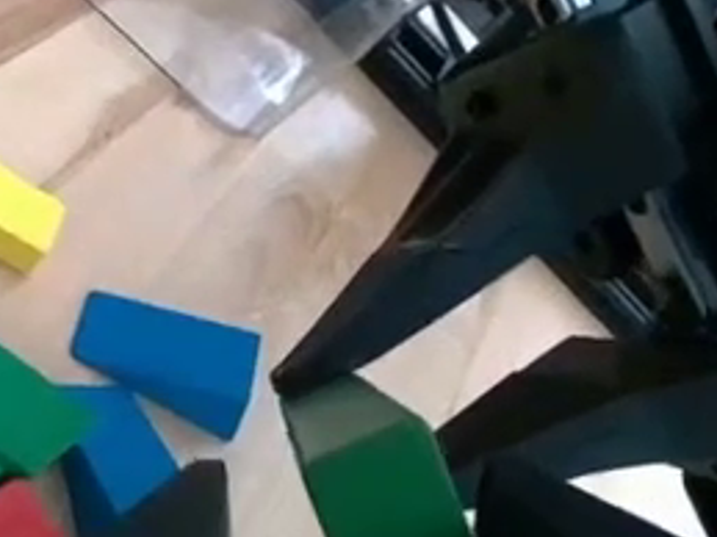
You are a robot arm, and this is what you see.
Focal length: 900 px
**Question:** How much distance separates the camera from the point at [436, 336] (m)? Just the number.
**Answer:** 0.440

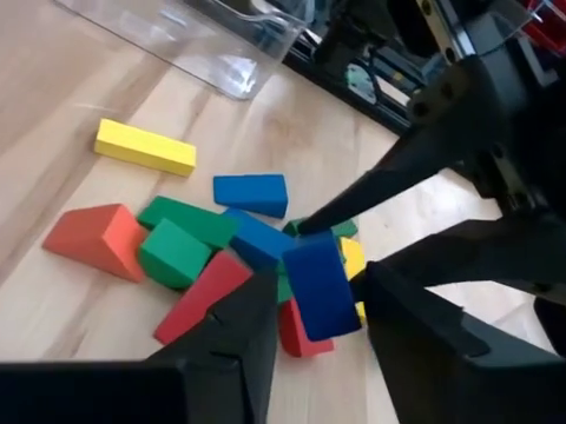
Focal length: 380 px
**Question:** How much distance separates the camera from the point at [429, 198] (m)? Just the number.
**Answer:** 0.523

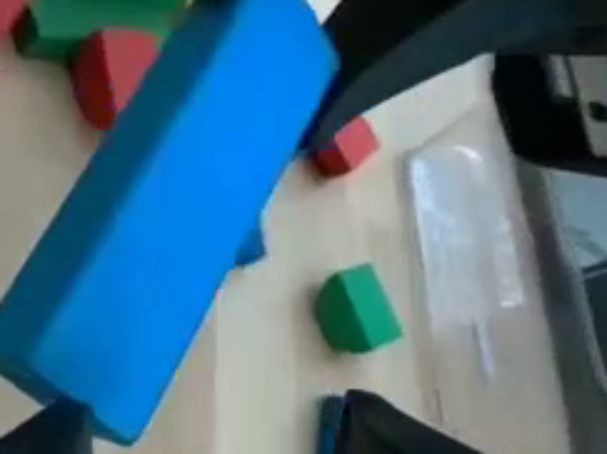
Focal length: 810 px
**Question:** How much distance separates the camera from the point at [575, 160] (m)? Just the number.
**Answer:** 0.228

